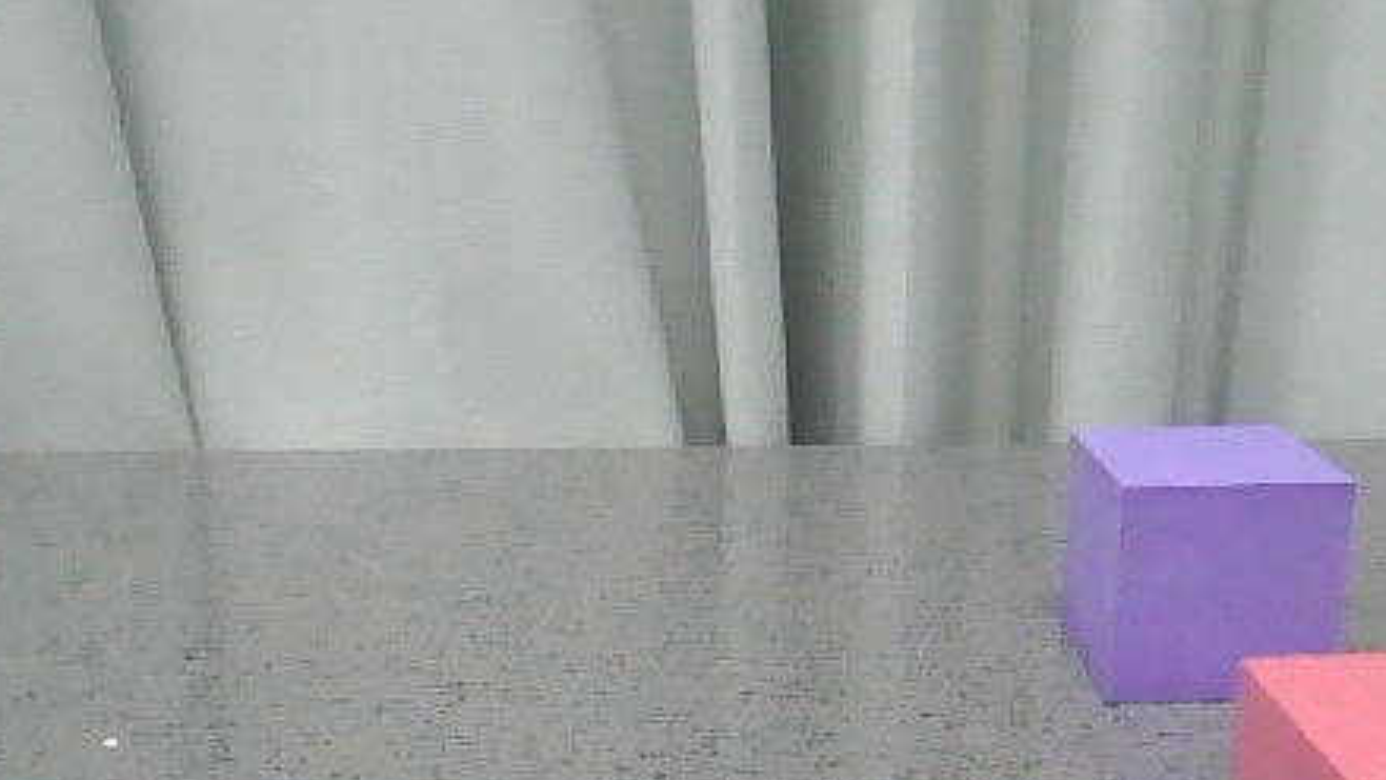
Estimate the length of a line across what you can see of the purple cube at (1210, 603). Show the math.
Real size ≈ 7.7 cm
Opposite edges: (1210, 427), (1210, 699)
Apparent size = 699 - 427 = 272 px
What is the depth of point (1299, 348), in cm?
67.6
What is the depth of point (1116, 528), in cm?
39.3
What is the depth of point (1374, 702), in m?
0.265
